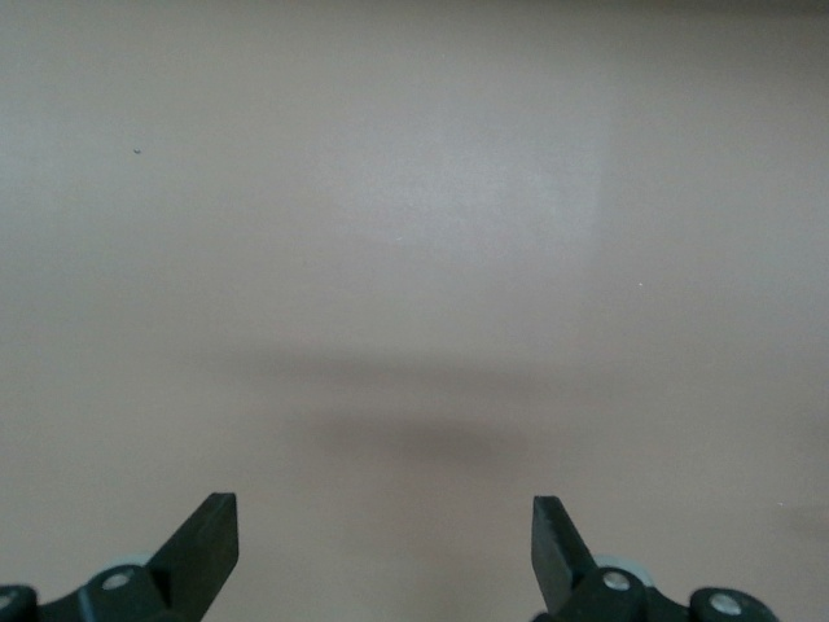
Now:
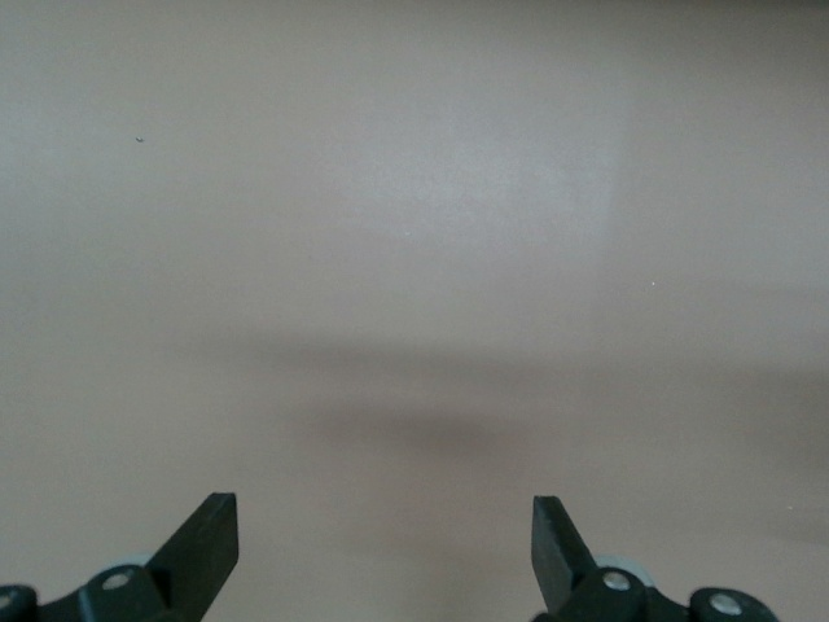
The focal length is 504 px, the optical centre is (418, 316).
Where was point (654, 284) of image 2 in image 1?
[642, 285]
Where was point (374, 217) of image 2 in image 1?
[367, 223]
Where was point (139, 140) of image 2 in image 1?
[137, 151]
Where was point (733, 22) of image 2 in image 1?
[712, 30]
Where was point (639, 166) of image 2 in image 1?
[624, 170]
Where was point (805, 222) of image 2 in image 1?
[787, 222]
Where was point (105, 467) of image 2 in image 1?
[106, 472]
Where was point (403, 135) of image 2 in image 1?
[393, 143]
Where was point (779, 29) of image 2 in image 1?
[756, 36]
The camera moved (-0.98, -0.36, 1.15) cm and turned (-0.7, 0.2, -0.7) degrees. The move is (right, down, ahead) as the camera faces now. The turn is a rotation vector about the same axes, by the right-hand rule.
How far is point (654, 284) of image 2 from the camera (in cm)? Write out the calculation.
Same point in image 1: (642, 285)
Lens distortion: small
Corrected for the turn = (642, 285) rotated by (0.7, -0.2, 0.7) degrees = (640, 282)
Shift in x = 640 − 654 = -14 px
Pixels from centre = 640 − 418 = 222 px
Depth = (focal length × move right − pixels from centre × move ahead) ÷ shift = (504 × (-0.98) − 222 × 1.15) ÷ (-14) = (-493.92 − 255.3) ÷ (-14) = -749.22 ÷ (-14) = 53.5 cm
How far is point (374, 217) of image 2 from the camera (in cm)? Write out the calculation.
Same point in image 1: (367, 223)
Lens distortion: small
Corrected for the turn = (367, 223) rotated by (0.7, -0.2, 0.7) degrees = (366, 216)
Shift in x = 366 − 374 = -8 px, too small to triangulate
Estimated depth ≈ 54.1 cm
